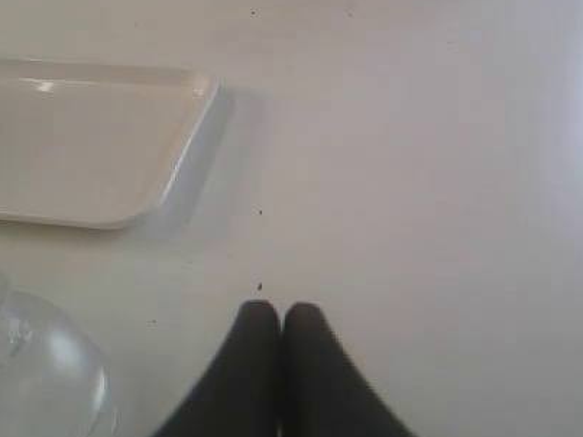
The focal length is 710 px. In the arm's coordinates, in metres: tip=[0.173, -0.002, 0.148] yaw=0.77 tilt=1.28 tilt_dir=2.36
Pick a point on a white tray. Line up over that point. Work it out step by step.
White tray: at (5, 139)
Spot straight below the gripper: below the picture
Error right in the picture ≈ -0.177 m
Error up in the picture ≈ 0.308 m
Picture right, in the arm's axes = (cos(yaw), sin(yaw)) = (cos(0.77), sin(0.77)) = (0.718, 0.696)
Picture up, in the arm's axes = (-sin(yaw), cos(yaw)) = (-0.696, 0.718)
Move = error right × picture right + error up × picture up = -0.177 × (0.718, 0.696) + 0.308 × (-0.696, 0.718) = (-0.341, 0.098) m
Goal = tip + move = (0.173, -0.002) + (-0.341, 0.098) = (-0.168, 0.096) m
Length of the move = √((-0.341)² + 0.098²) = 0.355 m
Lined up to begin with (within 0.02 m)? 0.355 ≥ 0.02, so no
